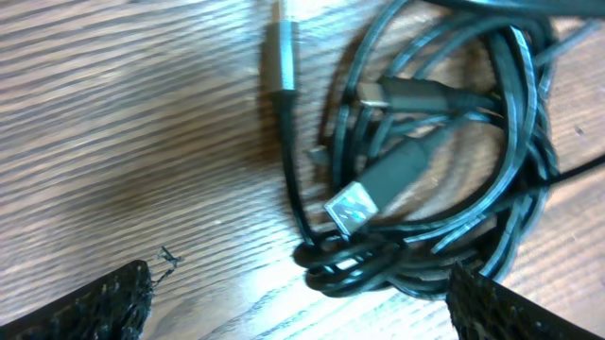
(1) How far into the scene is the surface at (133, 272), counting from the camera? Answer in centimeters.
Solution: 8.6 centimeters
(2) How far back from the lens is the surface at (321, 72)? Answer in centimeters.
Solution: 11.7 centimeters
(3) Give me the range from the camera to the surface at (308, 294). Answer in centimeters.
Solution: 14.2 centimeters
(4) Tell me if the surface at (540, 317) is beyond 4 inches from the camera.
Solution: no
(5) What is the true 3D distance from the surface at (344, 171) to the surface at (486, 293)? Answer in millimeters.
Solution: 53 millimeters
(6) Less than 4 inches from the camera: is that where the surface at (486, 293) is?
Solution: yes
